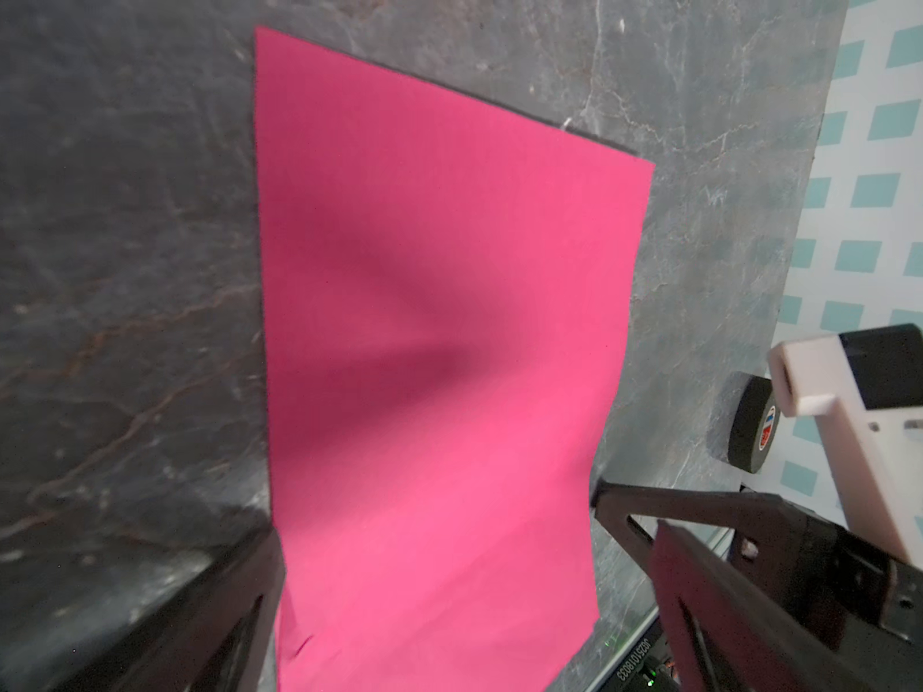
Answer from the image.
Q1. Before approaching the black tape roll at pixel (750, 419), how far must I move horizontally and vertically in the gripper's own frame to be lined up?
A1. right: 26.7 centimetres, down: 13.5 centimetres

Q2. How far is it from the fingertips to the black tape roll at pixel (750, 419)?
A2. 37.2 centimetres

